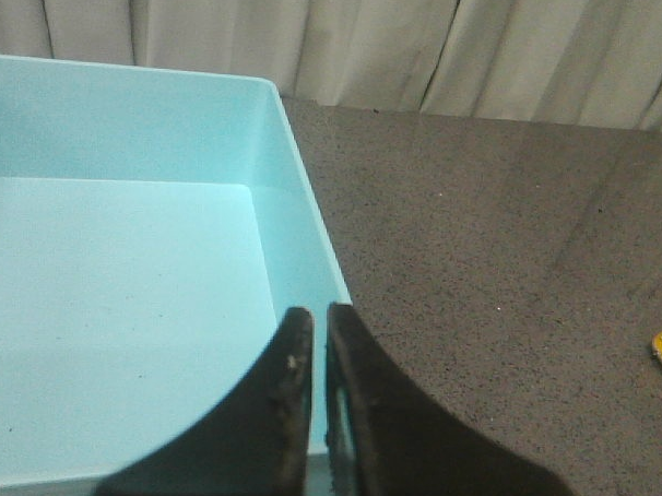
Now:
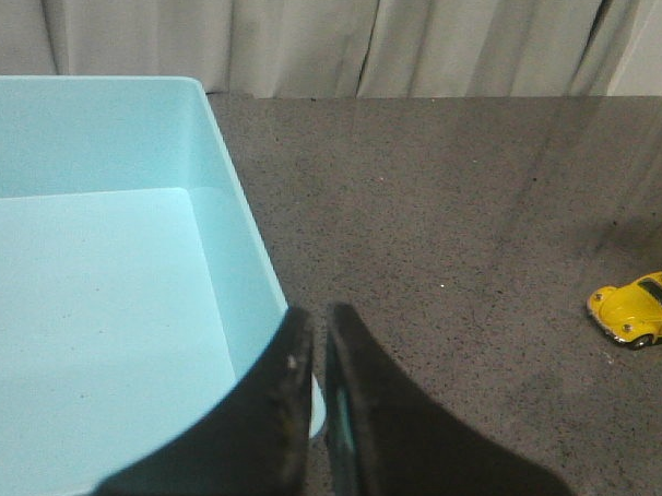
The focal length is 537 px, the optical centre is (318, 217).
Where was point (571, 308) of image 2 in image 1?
[634, 346]
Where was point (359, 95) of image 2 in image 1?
[423, 111]
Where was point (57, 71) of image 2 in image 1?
[134, 62]
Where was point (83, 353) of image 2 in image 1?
[143, 334]
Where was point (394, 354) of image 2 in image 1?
[446, 372]
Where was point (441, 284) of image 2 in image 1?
[498, 307]
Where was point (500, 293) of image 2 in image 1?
[559, 322]
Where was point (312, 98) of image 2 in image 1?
[375, 110]
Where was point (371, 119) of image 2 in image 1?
[433, 135]
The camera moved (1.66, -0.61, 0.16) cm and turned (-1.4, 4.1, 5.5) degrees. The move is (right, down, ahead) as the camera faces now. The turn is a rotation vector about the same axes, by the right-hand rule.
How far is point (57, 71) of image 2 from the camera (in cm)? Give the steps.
Same point in image 1: (134, 62)
Lens distortion: small
Without the rotation = (134, 62) rotated by (1.4, -4.1, -5.5) degrees = (73, 64)
Shift in x = 73 - 57 = 16 px
Pixels from centre = 73 - 318 = -245 px
Depth = (focal length * move right - pixels from centre * move ahead) / shift = (537 * 1.66 - (-245) * 0.16) / 16 = (891.42 - (-39.2)) / 16 = 930.62 / 16 = 58.2 cm
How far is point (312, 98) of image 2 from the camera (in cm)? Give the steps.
Same point in image 1: (375, 110)
Lens distortion: small
Without the rotation = (375, 110) rotated by (1.4, -4.1, -5.5) degrees = (325, 94)
Shift in x = 325 - 312 = 13 px
Pixels from centre = 325 - 318 = 7 px
Depth = (focal length * move right - pixels from centre * move ahead) / shift = (537 * 1.66 - 7 * 0.16) / 13 = (891.42 - 1.12) / 13 = 890.3 / 13 = 68.5 cm
